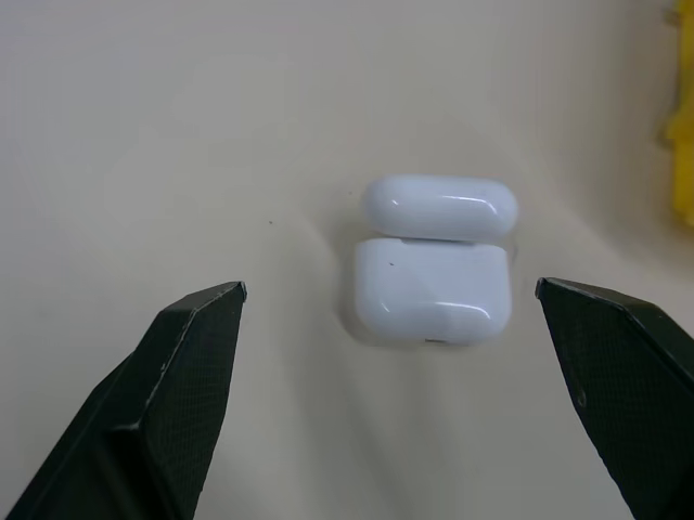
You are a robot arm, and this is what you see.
Is the case at column 435, row 265 less than 360 millimeters away from where the picture was taken? Write 1 for yes and 0 for no. 1
I'm wondering how far pixel column 159, row 329 is from the case at column 435, row 265. Answer in millimeters. Roughly is fine. 98
Guess how far pixel column 306, row 285 is from the lens. Answer in millimeters. Roughly is fine. 162
